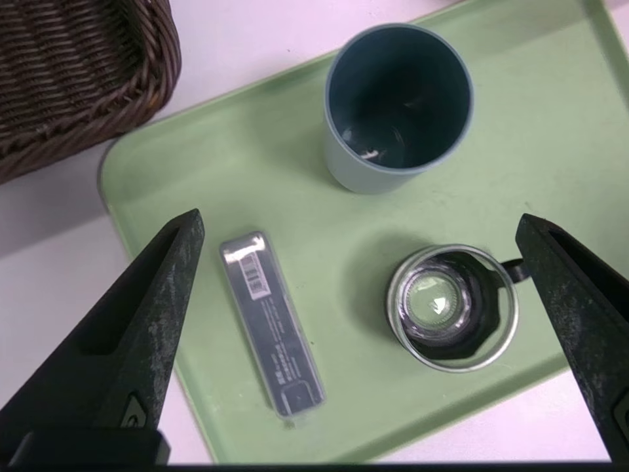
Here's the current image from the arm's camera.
The true width of the slim dark grey case is 3 cm.
Lengthwise, the slim dark grey case comes in at around 12 cm.
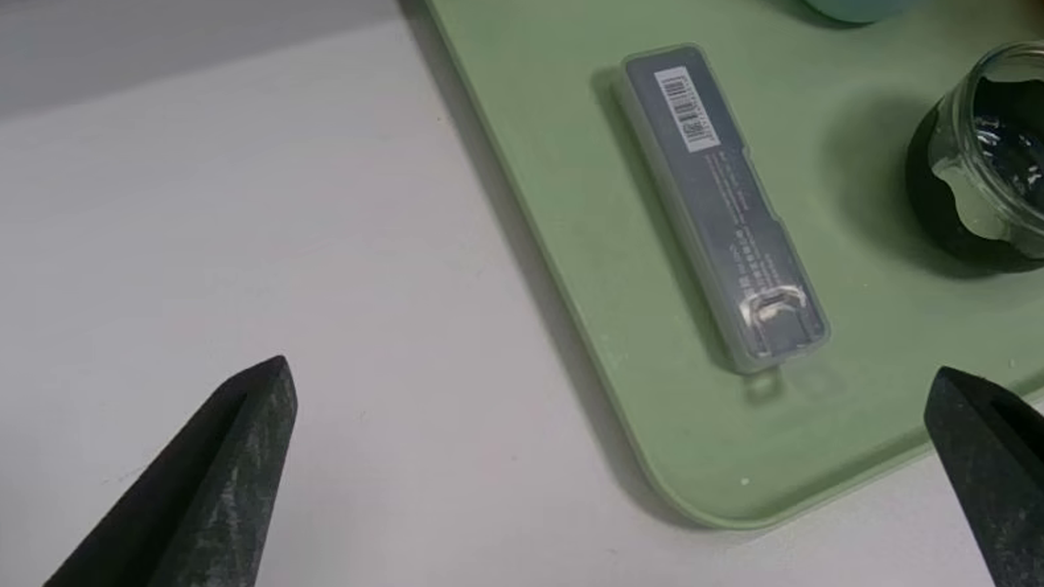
The true width of the case is 4 cm.
Lengthwise, the case comes in at around 12 cm.
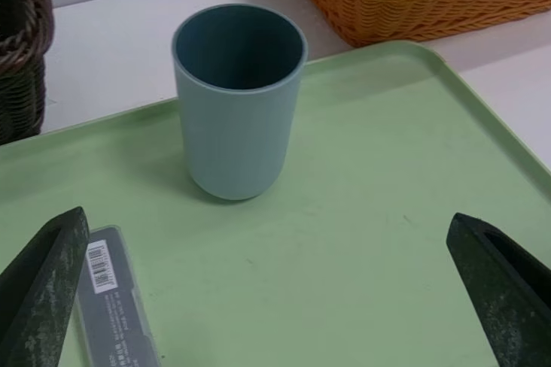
The true width of the blue-grey tumbler is 6 cm.
Lengthwise, the blue-grey tumbler comes in at around 11 cm.
